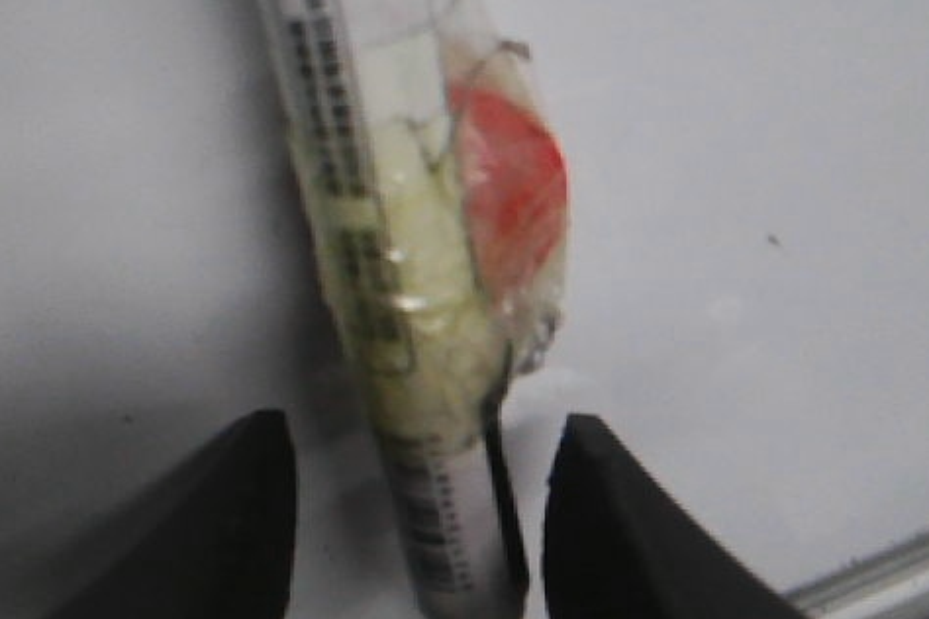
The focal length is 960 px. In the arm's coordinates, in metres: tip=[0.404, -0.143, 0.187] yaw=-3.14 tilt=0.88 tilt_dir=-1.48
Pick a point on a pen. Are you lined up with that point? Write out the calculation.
Pen: pixel (336, 12)
Spot straight below the gripper: (421, 482)
Gap right in the picture ≈ -0.005 m
Gap up in the picture ≈ 0.028 m
Picture right, in the arm's axes = (cos(yaw), sin(yaw)) = (cos(-3.14), sin(-3.14)) = (-1.000, -0.002)
Picture up, in the arm's axes = (-sin(yaw), cos(yaw)) = (0.002, -1.000)
Move = gap right × picture right + gap up × picture up = -0.005 × (-1.000, -0.002) + 0.028 × (0.002, -1.000) = (0.005, -0.028) m
New position = tip + move = (0.404, -0.143) + (0.005, -0.028) = (0.409, -0.171) m
Distance to move = √(0.005² + (-0.028)²) = 0.028 m
Lined up (within 0.02 m)? 0.028 ≥ 0.02, so no
